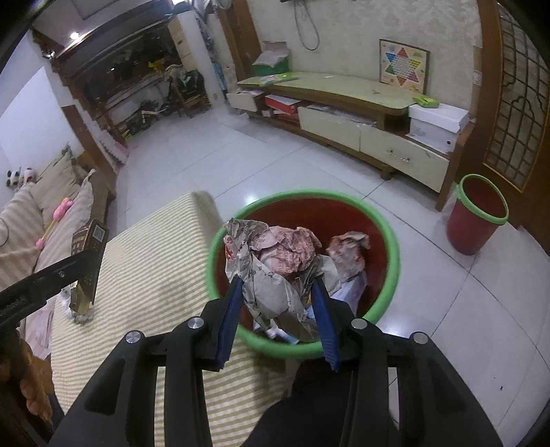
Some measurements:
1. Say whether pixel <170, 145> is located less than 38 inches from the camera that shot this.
No
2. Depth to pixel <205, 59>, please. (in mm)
Looks like 2194 millimeters.
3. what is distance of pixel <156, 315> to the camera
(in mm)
The camera is 266 millimeters from pixel <156, 315>.
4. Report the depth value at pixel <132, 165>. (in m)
It's about 2.101 meters away.
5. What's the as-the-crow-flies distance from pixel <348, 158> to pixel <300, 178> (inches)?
About 12.8 inches, straight-line.
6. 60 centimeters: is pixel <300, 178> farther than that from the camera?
Yes
